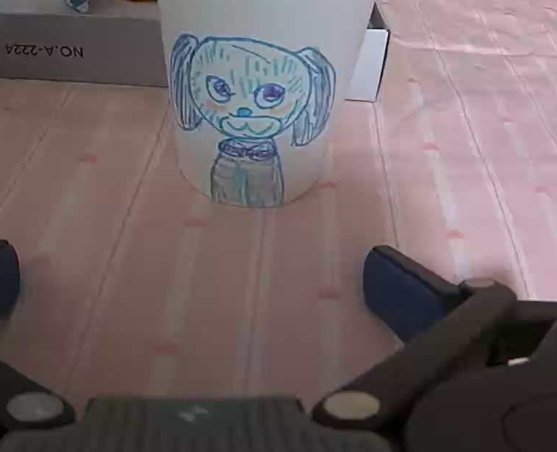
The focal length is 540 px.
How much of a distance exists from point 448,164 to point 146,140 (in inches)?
4.58

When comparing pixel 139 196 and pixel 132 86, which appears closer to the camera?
pixel 139 196

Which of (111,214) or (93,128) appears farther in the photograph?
(93,128)

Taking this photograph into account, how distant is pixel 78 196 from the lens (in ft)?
0.566

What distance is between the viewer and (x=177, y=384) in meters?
0.133

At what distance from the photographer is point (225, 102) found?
15.0 centimetres

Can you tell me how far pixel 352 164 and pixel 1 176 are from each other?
128 millimetres

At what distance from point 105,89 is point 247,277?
0.111 meters

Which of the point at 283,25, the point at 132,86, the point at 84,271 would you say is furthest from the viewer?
the point at 132,86

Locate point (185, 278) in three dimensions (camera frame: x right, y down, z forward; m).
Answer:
(-0.027, 0.016, 0.156)

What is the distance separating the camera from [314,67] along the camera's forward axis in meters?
0.143

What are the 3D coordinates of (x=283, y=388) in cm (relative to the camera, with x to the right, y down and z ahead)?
(0.2, 4.2, 13.6)

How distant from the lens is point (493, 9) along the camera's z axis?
1.054ft

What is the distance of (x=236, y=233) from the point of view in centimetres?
17.1

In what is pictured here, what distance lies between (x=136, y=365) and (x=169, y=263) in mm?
36

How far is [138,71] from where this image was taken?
0.213 meters

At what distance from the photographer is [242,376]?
13.7 centimetres

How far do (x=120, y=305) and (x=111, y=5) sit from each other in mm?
187

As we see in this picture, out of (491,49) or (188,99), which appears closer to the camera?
(188,99)

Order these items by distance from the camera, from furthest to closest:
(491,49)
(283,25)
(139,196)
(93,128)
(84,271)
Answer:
(491,49) → (93,128) → (139,196) → (84,271) → (283,25)

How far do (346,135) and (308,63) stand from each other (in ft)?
0.241

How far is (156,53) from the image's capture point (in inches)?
8.15

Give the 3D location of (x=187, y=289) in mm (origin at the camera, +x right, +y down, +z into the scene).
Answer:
(-25, 18, 154)
